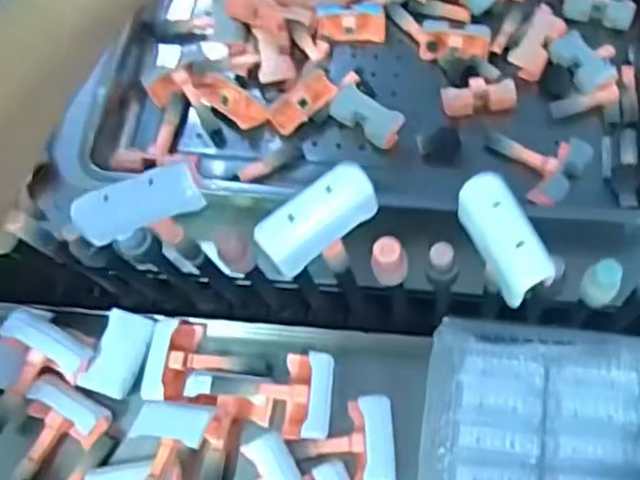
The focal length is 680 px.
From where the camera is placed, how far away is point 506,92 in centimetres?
70.8

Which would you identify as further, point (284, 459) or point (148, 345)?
point (148, 345)

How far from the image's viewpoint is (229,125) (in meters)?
0.758

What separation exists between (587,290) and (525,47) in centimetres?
37.1

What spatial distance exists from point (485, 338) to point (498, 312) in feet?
0.090

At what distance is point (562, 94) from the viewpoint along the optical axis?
71.4 cm

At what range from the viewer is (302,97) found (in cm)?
73.0

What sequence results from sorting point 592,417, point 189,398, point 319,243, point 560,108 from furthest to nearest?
point 560,108 → point 189,398 → point 592,417 → point 319,243

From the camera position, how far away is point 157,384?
647 mm

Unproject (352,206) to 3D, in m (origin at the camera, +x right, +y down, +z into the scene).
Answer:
(0.021, -0.021, 0.423)

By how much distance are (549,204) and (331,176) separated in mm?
316

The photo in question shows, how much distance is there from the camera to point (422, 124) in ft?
2.311

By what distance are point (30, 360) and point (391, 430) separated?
1.074 ft

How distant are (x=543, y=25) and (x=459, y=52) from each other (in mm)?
100

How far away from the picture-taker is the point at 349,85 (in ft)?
2.373

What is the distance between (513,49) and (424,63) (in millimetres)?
101

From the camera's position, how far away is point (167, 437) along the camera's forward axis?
1.987ft

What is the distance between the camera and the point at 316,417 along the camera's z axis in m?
0.596

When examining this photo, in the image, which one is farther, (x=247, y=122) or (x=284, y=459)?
(x=247, y=122)

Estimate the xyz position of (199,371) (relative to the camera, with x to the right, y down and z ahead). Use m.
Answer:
(-0.108, 0.121, 0.642)

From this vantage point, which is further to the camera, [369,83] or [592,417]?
[369,83]

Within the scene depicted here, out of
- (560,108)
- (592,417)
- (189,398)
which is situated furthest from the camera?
(560,108)

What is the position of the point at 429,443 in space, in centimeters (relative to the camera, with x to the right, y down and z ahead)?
(9.1, 16.8, 54.5)
